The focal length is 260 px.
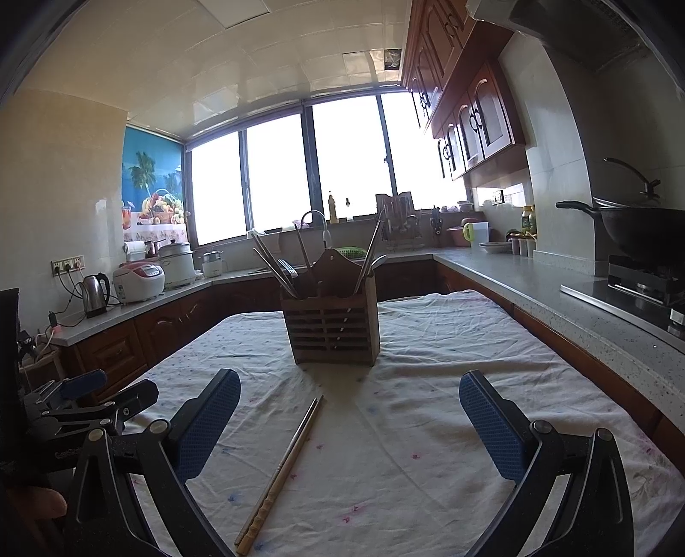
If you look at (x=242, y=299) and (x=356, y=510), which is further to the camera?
(x=242, y=299)

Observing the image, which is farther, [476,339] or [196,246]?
[196,246]

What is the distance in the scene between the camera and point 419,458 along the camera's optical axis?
8.02 inches

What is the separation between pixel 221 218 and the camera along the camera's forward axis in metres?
2.25

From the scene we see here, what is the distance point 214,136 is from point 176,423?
2.85m

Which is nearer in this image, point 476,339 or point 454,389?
point 454,389

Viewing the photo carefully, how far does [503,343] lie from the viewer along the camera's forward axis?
1.274ft

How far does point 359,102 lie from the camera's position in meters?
1.90

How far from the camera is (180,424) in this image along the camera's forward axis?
0.07 meters

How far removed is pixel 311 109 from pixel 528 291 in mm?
2342

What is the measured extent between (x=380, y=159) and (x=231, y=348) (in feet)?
6.57

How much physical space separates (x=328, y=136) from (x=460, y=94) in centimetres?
130.4

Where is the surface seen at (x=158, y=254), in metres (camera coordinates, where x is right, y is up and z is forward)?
(-1.337, 0.281, 1.499)

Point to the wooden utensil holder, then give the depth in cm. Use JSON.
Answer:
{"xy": [333, 319], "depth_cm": 40.6}

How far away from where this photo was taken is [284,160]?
6.873ft

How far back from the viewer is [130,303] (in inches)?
43.49

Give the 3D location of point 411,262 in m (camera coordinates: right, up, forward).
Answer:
(0.348, 0.172, 1.425)

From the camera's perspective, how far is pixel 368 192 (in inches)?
81.32
